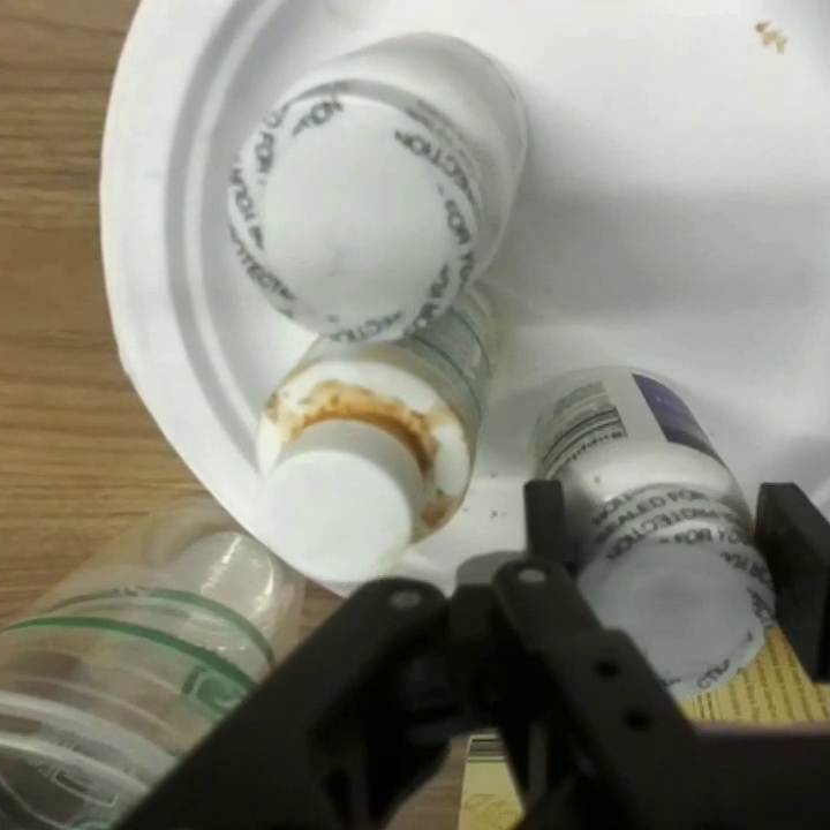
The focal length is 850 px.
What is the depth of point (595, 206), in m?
0.211
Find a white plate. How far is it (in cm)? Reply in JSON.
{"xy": [770, 246], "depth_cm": 21.2}
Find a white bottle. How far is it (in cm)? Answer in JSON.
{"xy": [371, 419], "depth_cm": 15.1}
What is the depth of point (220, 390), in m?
0.225
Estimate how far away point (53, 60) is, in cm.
20.6
